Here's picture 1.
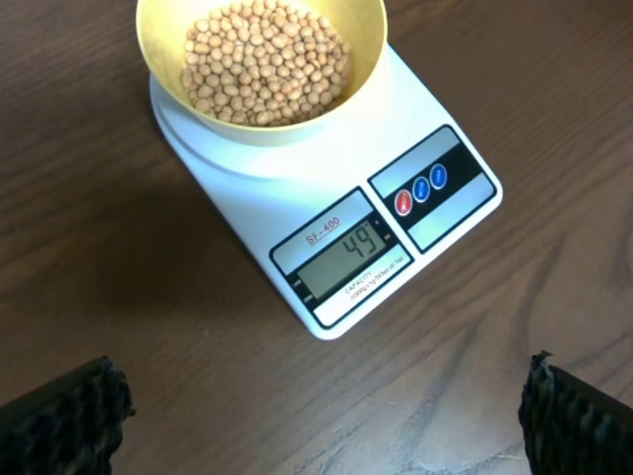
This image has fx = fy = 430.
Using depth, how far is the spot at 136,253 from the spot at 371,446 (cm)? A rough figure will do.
17cm.
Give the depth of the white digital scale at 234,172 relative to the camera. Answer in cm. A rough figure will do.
24cm.
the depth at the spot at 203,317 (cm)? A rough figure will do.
25cm.
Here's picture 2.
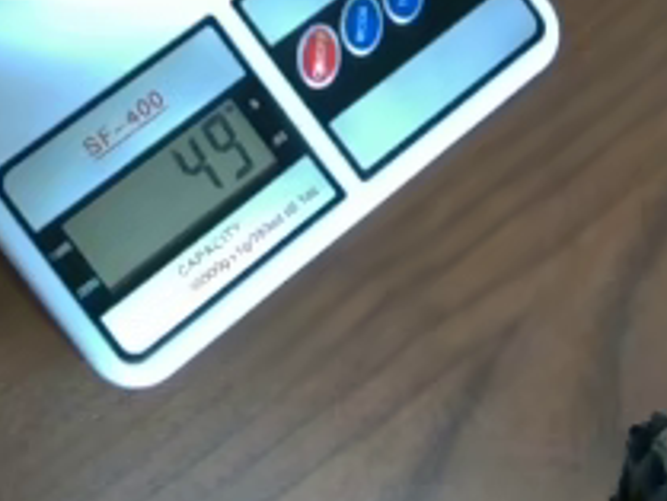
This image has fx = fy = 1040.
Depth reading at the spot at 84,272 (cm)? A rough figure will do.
23cm.
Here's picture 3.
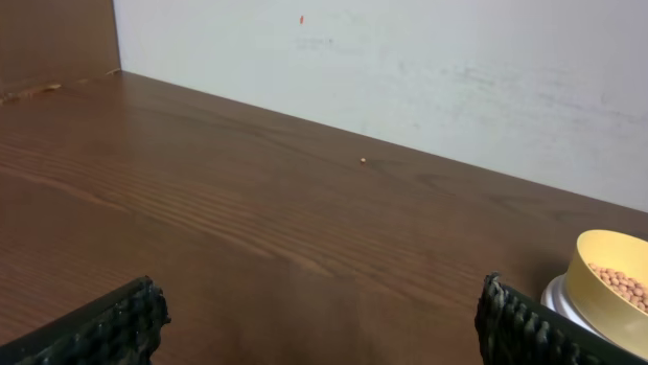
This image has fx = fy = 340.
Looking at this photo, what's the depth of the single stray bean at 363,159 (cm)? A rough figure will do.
54cm.
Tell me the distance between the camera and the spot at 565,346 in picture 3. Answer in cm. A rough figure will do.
7cm.
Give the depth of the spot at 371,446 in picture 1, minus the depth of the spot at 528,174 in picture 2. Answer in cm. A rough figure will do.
-5cm.
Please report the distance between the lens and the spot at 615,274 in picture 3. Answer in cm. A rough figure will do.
31cm.
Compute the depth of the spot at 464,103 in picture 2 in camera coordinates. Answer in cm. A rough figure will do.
27cm.
